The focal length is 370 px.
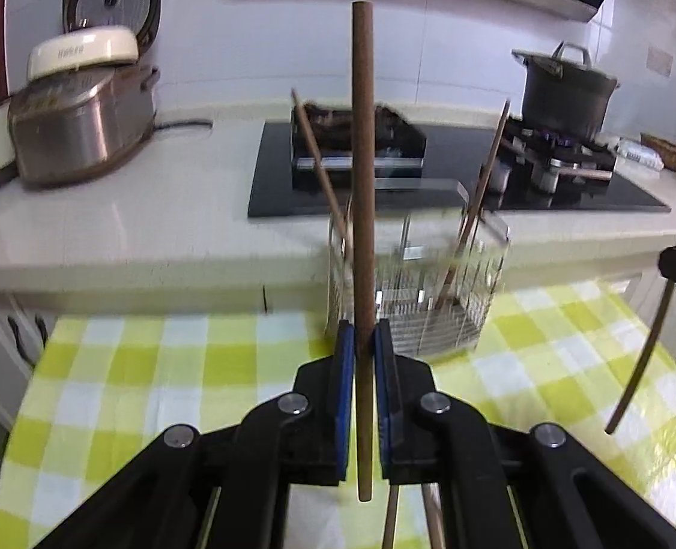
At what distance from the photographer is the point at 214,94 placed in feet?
2.584

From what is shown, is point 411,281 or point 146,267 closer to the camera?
point 411,281

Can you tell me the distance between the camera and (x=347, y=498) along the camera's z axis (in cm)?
26.2

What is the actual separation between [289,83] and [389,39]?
26.8 centimetres

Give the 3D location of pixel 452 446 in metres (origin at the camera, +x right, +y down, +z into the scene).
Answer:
(0.022, 0.035, 0.066)

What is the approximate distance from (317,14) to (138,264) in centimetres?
70.5

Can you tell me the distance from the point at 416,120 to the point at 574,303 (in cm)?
61.5

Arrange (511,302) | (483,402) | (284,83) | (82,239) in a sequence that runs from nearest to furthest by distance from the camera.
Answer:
(483,402) → (82,239) → (511,302) → (284,83)

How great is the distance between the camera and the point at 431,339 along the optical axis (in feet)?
1.162

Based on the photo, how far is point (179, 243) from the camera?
0.376 m

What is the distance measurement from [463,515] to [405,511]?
25.5 centimetres

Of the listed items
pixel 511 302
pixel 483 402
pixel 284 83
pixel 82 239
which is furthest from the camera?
pixel 284 83

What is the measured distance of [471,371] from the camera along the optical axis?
0.372 meters

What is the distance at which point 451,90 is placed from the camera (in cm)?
85.8

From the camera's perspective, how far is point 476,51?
2.607ft

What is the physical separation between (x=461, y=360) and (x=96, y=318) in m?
0.449

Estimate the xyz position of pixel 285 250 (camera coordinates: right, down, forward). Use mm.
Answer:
(-53, -24, 373)

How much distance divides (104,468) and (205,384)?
141mm

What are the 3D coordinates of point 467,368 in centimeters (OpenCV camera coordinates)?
(13.9, 10.4, 37.7)

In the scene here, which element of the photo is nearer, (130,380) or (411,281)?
(411,281)

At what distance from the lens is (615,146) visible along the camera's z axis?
854mm

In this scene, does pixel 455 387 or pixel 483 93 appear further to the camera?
pixel 483 93

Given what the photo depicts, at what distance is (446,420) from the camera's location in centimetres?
7.4
